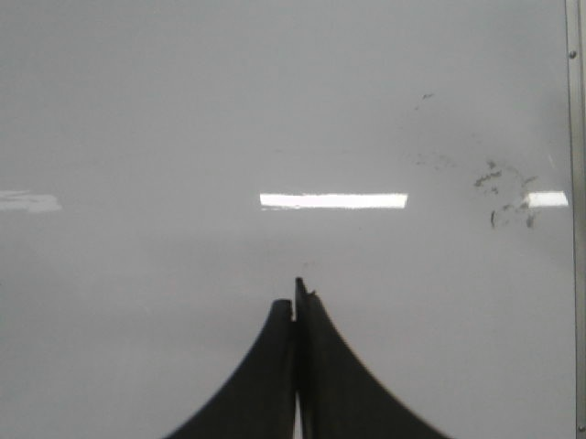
Seen from the wrist camera, the whiteboard at [184, 110] is offset from the fingertips by 9.6 cm to the left.
To aim directly at the whiteboard at [184, 110], the end effector must shift, in its own camera frame, up.
For the fingertips to be even with the whiteboard at [184, 110], the arm must advance 29.4 cm.
